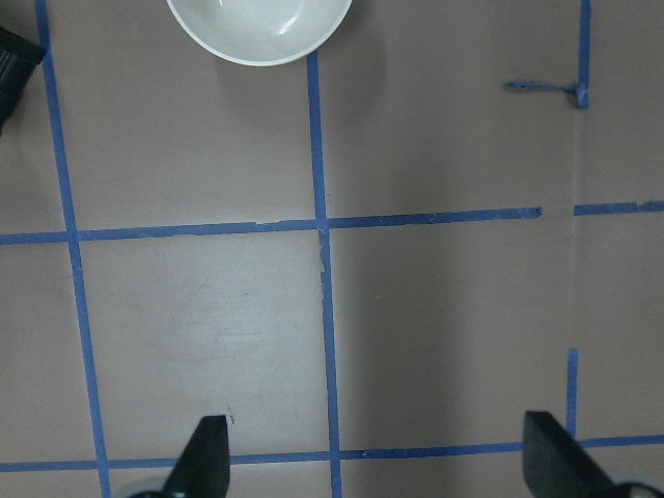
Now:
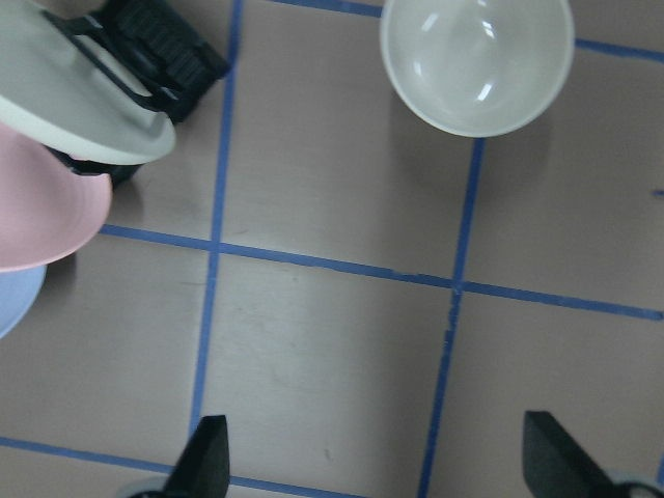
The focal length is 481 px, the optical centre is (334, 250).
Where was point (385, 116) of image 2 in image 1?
[209, 68]
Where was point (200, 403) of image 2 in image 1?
[96, 394]
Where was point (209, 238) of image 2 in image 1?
[64, 228]
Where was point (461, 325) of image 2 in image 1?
[336, 264]
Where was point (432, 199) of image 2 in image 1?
[276, 142]
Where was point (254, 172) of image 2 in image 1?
[93, 152]
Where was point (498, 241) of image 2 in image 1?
[353, 171]
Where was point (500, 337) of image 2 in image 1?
[378, 268]
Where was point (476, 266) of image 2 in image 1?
[337, 200]
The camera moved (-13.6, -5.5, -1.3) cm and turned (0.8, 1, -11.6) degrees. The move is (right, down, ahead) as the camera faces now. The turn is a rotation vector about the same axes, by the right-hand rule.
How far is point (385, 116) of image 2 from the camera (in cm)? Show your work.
Match in image 1: (209, 68)
Lens distortion: small
Corrected for the turn = (209, 68) rotated by (-0.8, -1, 11.6) degrees = (239, 53)
Shift in x = 239 - 385 = -146 px
Pixels from centre = 239 - 334 = -95 px
Depth = (focal length · move right - pixels from centre · move ahead) / shift = (481 · (-13.6) - (-95) · (-1.3)) / (-146) = (-6541.6 - 123.5) / (-146) = -6665.1 / (-146) = 45.7 cm
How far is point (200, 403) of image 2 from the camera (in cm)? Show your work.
Match in image 1: (96, 394)
Lens distortion: small
Corrected for the turn = (96, 394) rotated by (-0.8, -1, 11.6) degrees = (59, 350)
Shift in x = 59 - 200 = -141 px
Pixels from centre = 59 - 334 = -275 px
Depth = (focal length · move right - pixels from centre · move ahead) / shift = (481 · (-13.6) - (-275) · (-1.3)) / (-141) = (-6541.6 - 357.5) / (-141) = -6899.1 / (-141) = 48.9 cm
